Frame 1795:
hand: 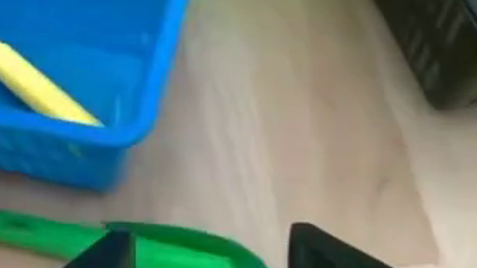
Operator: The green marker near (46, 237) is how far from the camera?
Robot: 152 mm
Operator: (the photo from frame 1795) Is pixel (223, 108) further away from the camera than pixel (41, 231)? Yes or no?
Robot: yes
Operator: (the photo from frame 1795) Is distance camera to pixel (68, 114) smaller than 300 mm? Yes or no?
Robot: yes
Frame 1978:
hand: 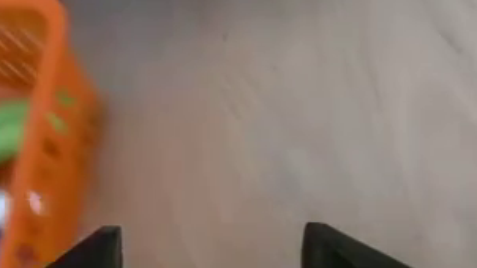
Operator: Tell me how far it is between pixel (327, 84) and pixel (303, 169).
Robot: 28 mm
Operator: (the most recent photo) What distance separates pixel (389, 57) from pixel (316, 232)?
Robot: 84 mm
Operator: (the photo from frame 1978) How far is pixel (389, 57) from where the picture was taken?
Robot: 167 mm
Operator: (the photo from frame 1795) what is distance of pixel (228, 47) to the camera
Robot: 206 mm
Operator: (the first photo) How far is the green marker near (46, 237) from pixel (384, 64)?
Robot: 141 mm
